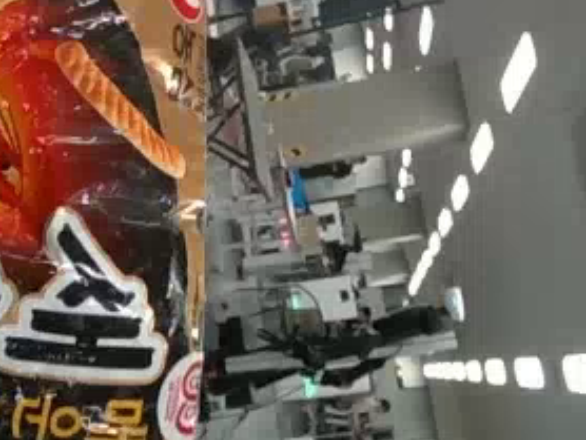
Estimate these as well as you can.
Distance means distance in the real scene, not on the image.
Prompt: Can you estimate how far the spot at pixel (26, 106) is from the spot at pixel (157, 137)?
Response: About 38 mm

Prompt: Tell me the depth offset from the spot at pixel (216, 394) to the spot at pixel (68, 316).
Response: About -4179 mm

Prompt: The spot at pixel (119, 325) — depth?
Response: About 219 mm

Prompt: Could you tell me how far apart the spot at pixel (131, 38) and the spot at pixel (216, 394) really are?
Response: About 4281 mm

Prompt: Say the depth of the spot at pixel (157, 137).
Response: About 234 mm

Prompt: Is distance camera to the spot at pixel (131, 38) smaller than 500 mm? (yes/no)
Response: Yes

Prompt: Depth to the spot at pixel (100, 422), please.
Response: About 219 mm

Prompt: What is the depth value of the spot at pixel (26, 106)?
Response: About 216 mm

